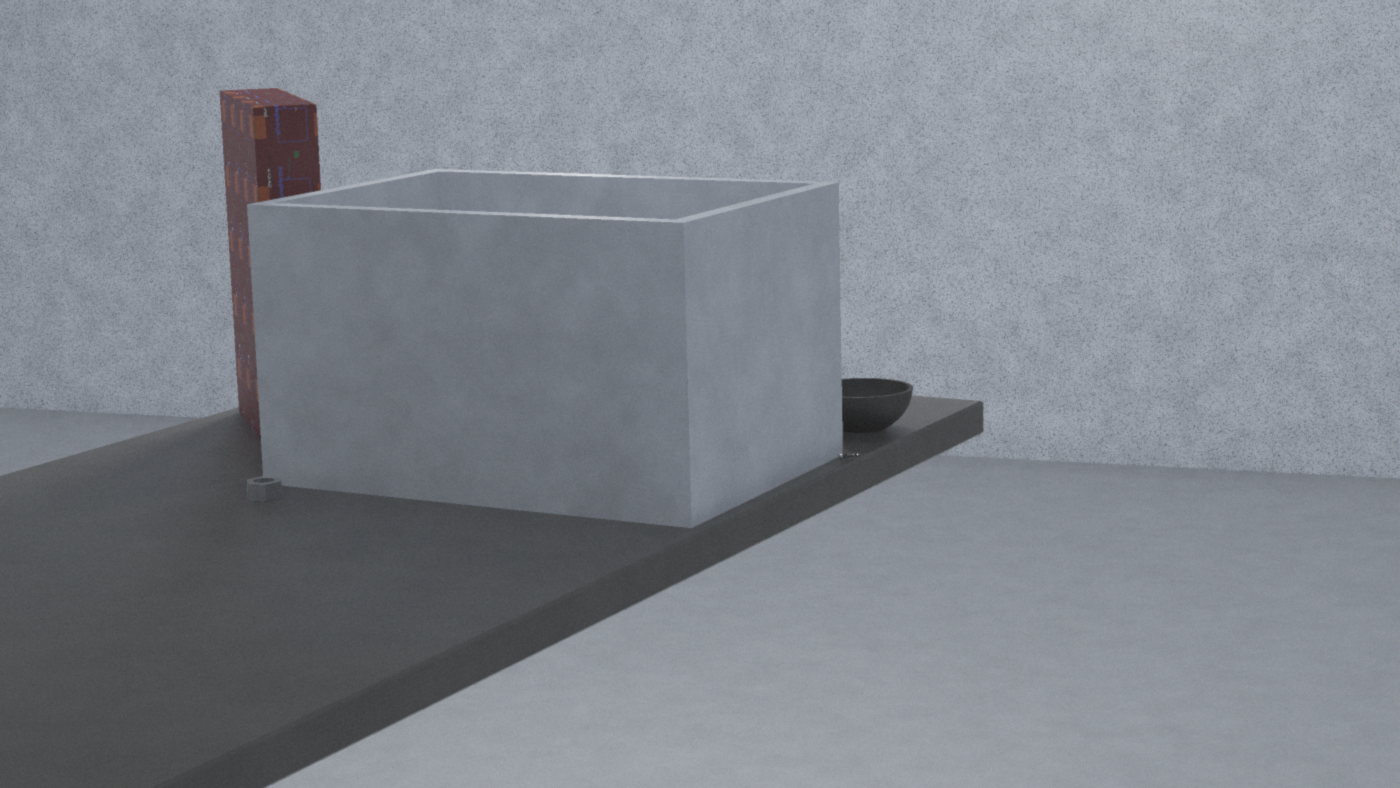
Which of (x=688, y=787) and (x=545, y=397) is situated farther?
(x=688, y=787)

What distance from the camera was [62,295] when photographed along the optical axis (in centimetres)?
593.7

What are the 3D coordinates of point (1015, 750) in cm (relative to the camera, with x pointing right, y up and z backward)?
(42.9, -48.5, -346.7)

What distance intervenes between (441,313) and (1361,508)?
3209 millimetres

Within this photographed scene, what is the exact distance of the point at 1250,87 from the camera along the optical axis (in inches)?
194.32

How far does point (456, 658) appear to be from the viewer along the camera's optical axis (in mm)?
1548

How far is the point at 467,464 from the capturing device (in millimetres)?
1904

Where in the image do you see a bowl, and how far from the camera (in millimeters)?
(873,403), 2100 millimeters

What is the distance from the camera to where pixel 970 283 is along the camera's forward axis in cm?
519.8

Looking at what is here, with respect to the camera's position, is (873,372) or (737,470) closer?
(737,470)

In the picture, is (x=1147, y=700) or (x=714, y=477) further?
(x=1147, y=700)

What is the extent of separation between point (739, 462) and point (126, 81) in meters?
4.18

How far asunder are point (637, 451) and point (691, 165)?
3.56m

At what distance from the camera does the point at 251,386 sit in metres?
2.18

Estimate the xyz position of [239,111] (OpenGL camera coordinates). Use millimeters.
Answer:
(-382, 234, -2112)

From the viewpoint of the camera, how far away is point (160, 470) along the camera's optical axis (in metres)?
2.05

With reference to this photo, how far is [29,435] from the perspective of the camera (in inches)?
225.26

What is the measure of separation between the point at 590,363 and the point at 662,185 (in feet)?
0.90
